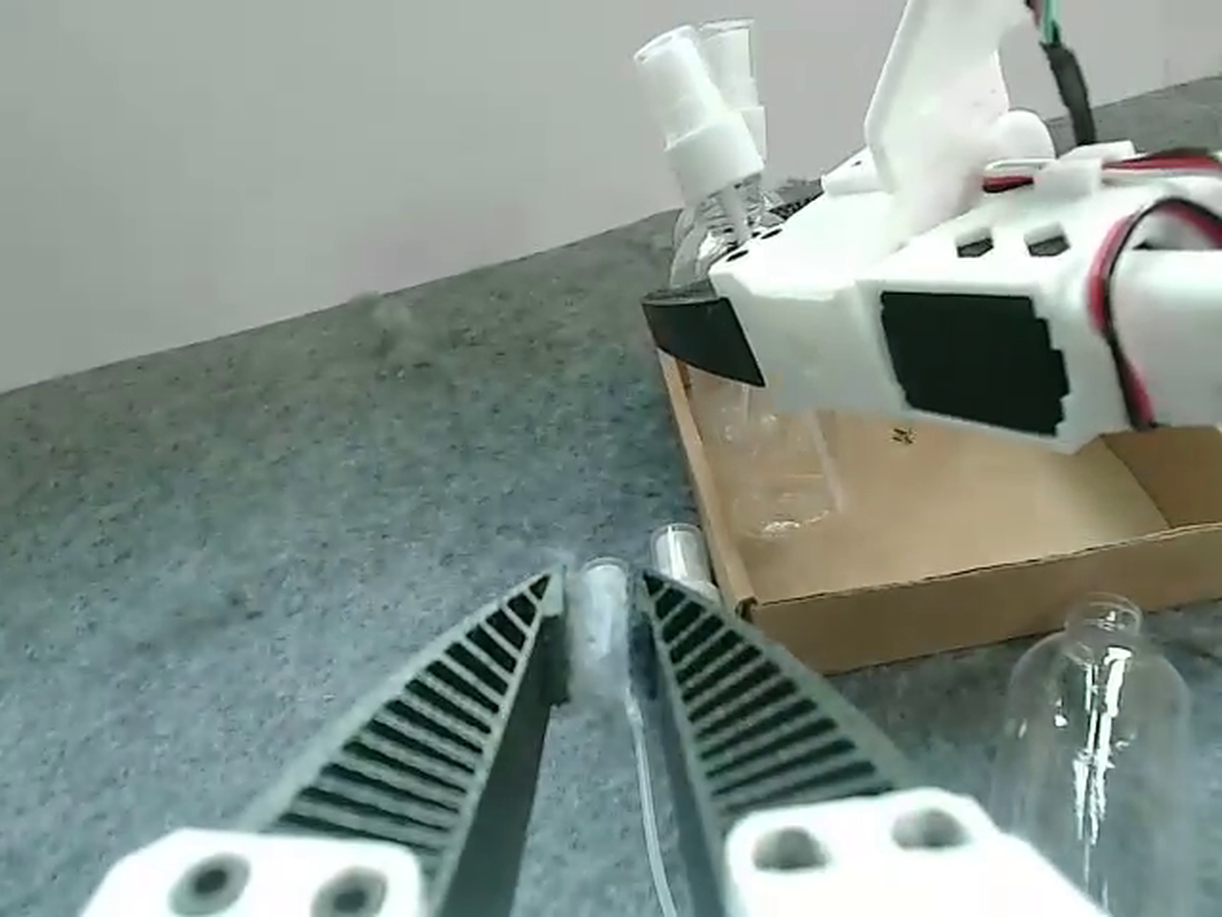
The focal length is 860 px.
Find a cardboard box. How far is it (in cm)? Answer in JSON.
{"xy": [965, 543], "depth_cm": 28.3}
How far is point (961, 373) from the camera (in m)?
0.151
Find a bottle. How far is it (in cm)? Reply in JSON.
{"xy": [1093, 782], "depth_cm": 22.3}
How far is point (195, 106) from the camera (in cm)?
39.1
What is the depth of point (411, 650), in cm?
28.6
